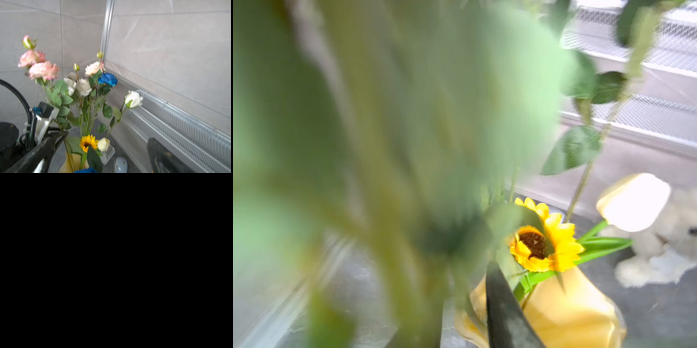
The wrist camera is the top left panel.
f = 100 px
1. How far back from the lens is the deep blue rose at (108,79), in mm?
about 359 mm
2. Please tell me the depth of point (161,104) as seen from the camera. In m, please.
about 0.46 m
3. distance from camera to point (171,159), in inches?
about 3 in
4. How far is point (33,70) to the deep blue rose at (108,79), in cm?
about 24 cm
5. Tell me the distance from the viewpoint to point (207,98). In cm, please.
about 37 cm
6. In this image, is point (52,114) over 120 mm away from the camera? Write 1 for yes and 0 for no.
1
